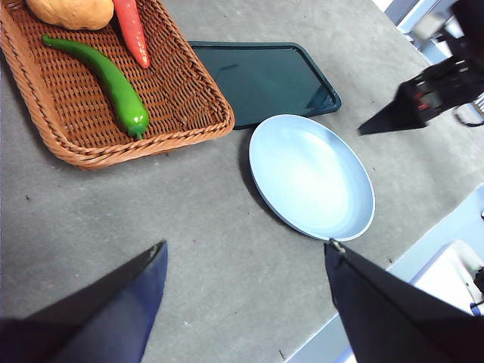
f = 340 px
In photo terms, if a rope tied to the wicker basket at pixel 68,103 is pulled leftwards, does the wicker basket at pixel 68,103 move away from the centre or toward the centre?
Away from the centre.
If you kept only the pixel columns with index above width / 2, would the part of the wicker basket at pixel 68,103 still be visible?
No.
